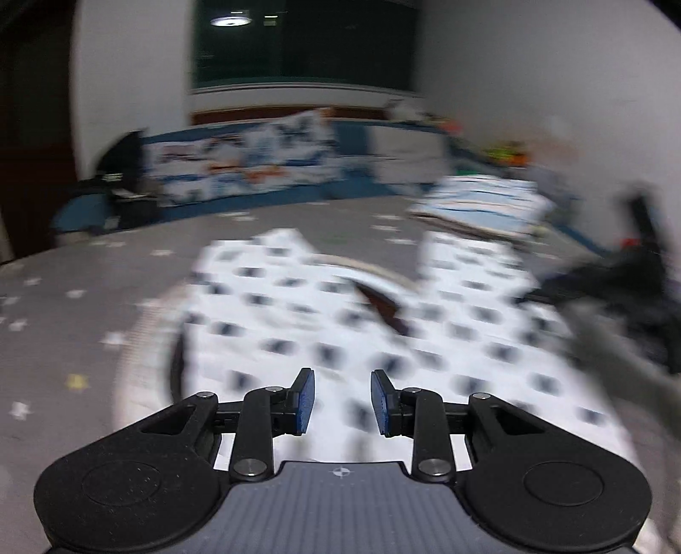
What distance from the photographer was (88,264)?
357mm

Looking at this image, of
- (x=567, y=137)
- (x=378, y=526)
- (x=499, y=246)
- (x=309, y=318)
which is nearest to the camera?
(x=378, y=526)

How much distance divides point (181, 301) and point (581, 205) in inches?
81.33

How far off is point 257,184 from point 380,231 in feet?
4.547

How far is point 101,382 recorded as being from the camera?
0.677ft

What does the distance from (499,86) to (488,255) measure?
87.01 inches

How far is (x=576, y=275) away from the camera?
0.739 ft

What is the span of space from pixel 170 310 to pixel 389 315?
225mm

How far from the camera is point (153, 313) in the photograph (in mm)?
286

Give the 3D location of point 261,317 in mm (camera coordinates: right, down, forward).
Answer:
(-76, 18, 288)

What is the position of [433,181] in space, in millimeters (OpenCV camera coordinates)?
(604, -778, 1955)

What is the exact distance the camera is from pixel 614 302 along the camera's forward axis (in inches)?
7.87

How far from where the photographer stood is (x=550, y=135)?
1.506 m

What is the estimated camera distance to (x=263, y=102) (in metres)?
2.099

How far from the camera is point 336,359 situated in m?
0.248

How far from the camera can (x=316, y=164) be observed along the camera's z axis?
177.1 centimetres

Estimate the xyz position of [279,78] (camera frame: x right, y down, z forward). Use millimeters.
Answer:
(-545, -1878, 2183)

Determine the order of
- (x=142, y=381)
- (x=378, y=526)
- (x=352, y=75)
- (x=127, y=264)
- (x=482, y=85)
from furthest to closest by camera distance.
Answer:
(x=352, y=75)
(x=482, y=85)
(x=127, y=264)
(x=142, y=381)
(x=378, y=526)

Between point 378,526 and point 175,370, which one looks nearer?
point 378,526

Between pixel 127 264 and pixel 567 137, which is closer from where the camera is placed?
pixel 127 264

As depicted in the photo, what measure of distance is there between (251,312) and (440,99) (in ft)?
9.583

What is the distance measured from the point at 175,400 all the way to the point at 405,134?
2171 millimetres

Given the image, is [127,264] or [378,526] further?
[127,264]
